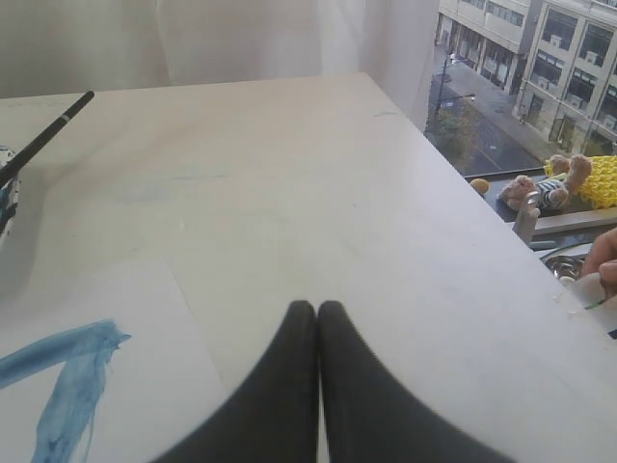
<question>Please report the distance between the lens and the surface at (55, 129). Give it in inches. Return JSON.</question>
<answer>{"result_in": 20.9}</answer>
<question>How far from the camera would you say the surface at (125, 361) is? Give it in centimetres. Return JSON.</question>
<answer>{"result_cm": 29.6}</answer>
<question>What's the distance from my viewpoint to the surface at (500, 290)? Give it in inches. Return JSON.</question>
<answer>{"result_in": 13.6}</answer>
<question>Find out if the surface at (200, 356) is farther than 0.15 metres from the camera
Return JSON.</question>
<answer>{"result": true}</answer>
